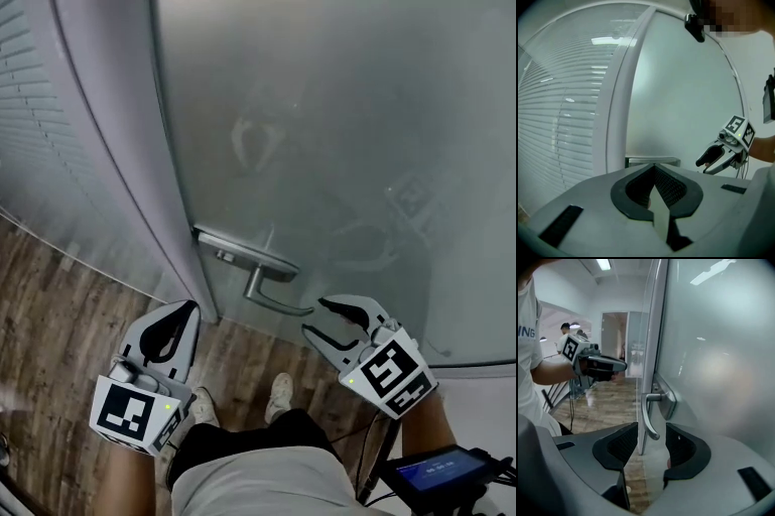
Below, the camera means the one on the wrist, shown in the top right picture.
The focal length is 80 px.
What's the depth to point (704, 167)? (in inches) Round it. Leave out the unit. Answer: 10
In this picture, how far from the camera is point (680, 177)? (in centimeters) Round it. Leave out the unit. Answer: 7
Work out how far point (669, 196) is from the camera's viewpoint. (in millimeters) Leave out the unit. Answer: 70
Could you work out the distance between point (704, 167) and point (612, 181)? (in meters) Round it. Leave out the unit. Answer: 0.37
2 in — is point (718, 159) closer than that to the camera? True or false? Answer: false
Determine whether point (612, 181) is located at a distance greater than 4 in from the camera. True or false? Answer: false
